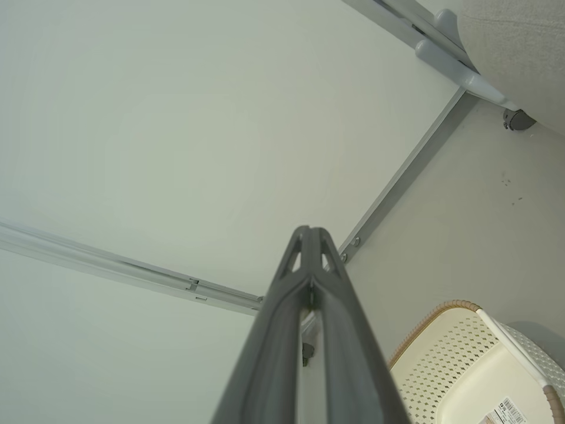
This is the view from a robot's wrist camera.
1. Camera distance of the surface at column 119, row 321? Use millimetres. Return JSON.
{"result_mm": 817}
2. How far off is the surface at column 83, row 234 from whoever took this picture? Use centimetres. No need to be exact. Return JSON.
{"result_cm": 97}
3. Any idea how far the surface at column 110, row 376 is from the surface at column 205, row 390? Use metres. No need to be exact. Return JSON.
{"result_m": 0.24}
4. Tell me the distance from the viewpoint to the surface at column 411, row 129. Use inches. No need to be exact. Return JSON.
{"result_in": 29}
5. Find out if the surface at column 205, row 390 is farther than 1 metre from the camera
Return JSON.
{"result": false}
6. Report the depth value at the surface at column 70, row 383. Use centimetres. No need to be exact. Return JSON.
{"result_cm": 79}
